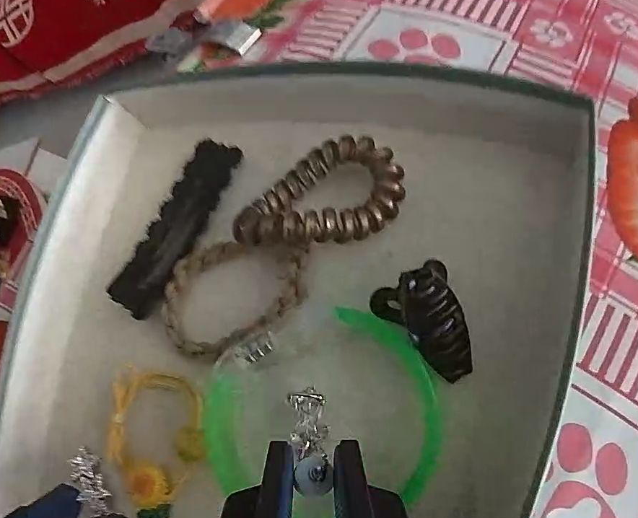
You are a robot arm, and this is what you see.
1. Estimate the true distance between pixel 91,392 and pixel 462,341.
approx. 15.7 centimetres
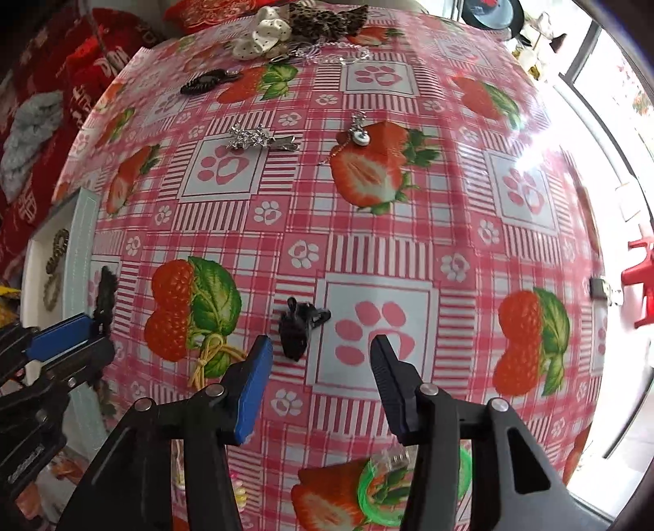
2. Estimate the true distance between pixel 305,342 and pixel 279,95.
approx. 21.9 centimetres
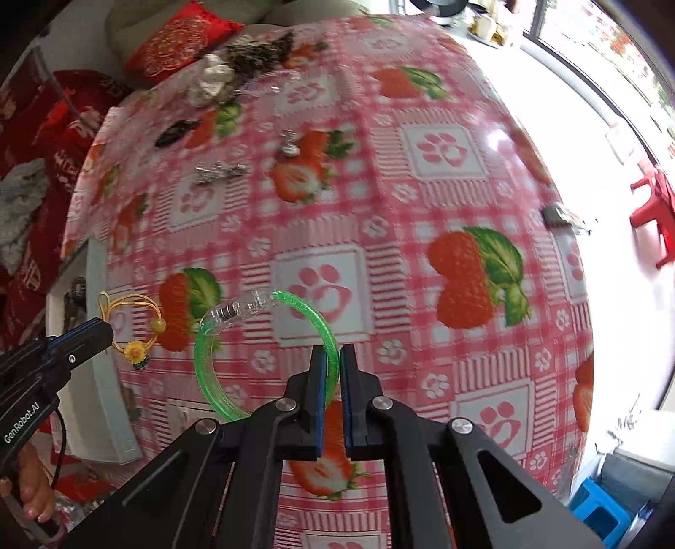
3. Estimate the true distance between pixel 257,270 and pixel 306,362.
approx. 8.4 centimetres
